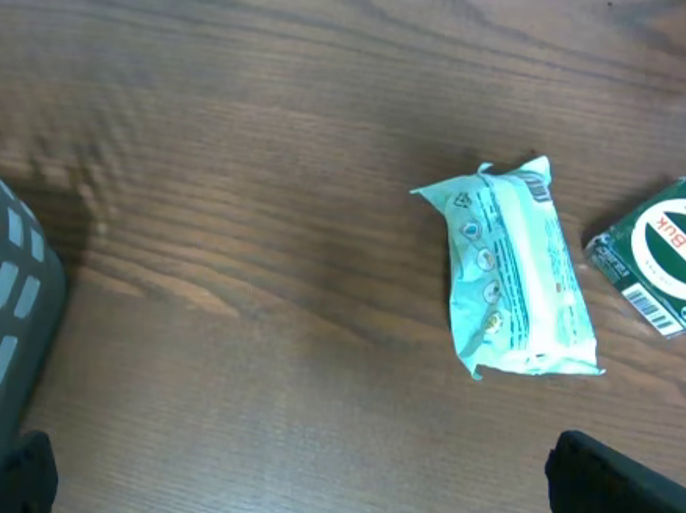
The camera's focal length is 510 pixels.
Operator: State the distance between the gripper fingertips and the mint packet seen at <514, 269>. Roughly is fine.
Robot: Something like 8 inches.
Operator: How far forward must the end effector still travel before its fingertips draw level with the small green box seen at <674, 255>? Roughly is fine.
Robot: Roughly 7 inches ahead of the tips.
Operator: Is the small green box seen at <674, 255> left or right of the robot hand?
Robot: Right!
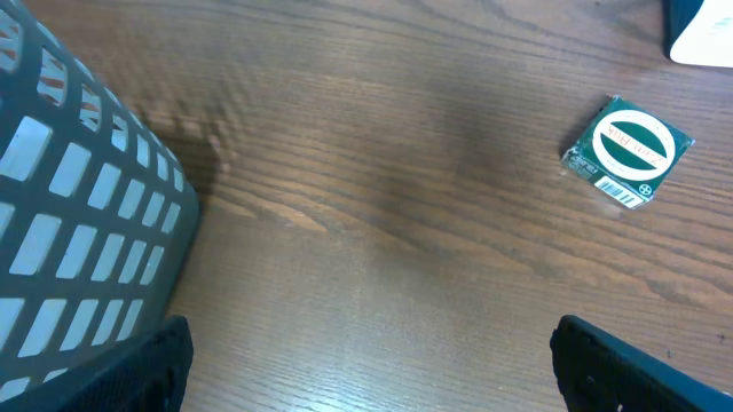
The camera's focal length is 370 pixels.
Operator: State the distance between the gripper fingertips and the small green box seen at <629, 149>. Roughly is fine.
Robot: Something like 11 inches.
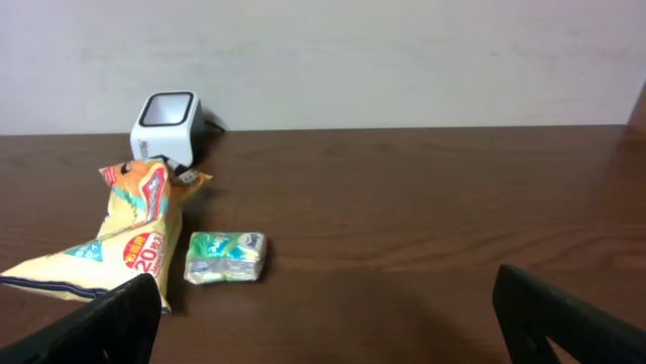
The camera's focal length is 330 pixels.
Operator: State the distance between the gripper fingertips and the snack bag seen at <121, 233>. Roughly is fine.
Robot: Something like 10 inches.
